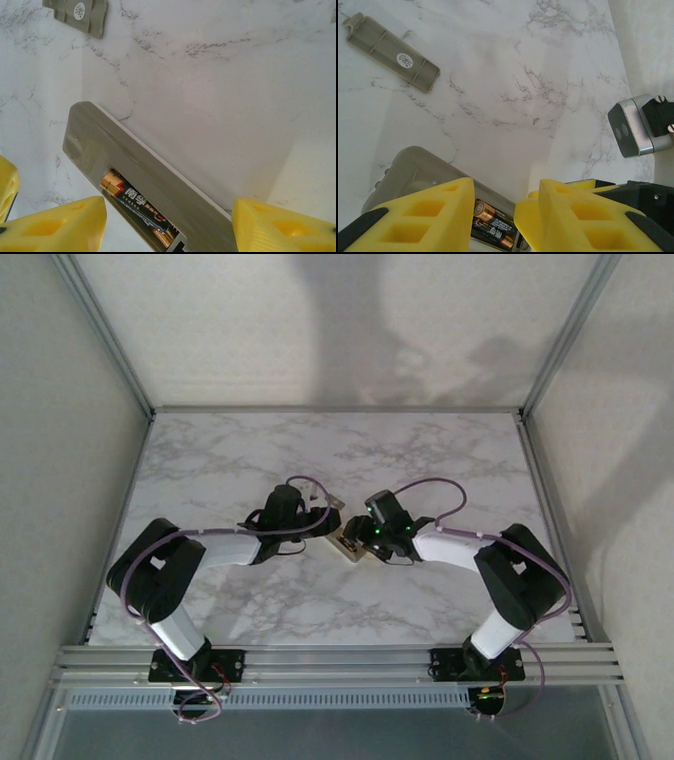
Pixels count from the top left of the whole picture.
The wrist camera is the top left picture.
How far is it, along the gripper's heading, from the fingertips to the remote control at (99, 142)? 1.4 in
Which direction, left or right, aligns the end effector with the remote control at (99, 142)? Left
